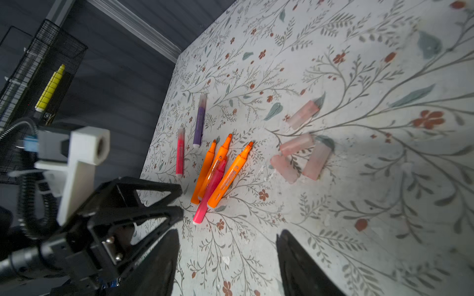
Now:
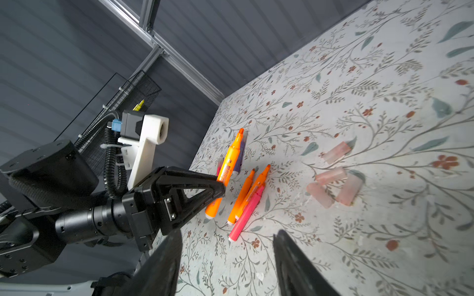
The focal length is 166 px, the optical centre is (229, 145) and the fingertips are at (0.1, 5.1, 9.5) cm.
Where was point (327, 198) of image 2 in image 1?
[293, 171]
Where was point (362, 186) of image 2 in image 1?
[331, 156]
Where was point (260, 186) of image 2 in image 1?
[221, 161]
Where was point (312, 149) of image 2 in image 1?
[276, 112]
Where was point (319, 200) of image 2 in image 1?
[283, 174]
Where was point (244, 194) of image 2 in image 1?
[206, 171]
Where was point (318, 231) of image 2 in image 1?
[282, 210]
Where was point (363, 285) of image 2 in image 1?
[329, 269]
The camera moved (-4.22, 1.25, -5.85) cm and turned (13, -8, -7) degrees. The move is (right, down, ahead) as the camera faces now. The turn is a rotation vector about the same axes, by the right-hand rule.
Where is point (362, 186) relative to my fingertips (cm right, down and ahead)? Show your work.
In image 1: (331, 156)
Lens distortion: small
Corrected for the turn = (331, 156) rotated by (-13, 8, 7) degrees = (368, 215)
Parallax in y = 215 − 186 = 29 px
Pixels from centre = 215 − 145 = 70 px
Depth = (focal length × move down − pixels from centre × move ahead) / parallax = (166 × 1.25 − 70 × (-5.85)) / 29 = (207.5 − (-409.5)) / 29 = 617 / 29 = 21.3 cm
Right of the camera ≈ 17.1 cm
Down from the camera ≈ 5.0 cm
Offset = (right, down, depth) − fingertips = (17.1, 5.0, 21.3) − (0.1, 5.1, 9.5) = (17.0, -0.1, 11.8) cm
Between the fingers? no
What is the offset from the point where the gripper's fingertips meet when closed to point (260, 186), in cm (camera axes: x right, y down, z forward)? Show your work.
In image 1: (221, 161)
Lens distortion: small
Corrected for the turn = (221, 161) rotated by (-13, 8, 7) degrees = (240, 201)
Parallax in x = 240 − 260 = -20 px
Pixels from centre = 240 − 229 = 11 px
Depth = (focal length × move right − pixels from centre × move ahead) / parallax = (166 × (-4.22) − 11 × (-5.85)) / (-20) = (-700.52 − (-64.35)) / (-20) = -636.17 / (-20) = 31.8 cm
Right of the camera ≈ 5.8 cm
Down from the camera ≈ 7.4 cm
Offset = (right, down, depth) − fingertips = (5.8, 7.4, 31.8) − (0.1, 5.1, 9.5) = (5.7, 2.3, 22.3) cm
Between the fingers? no
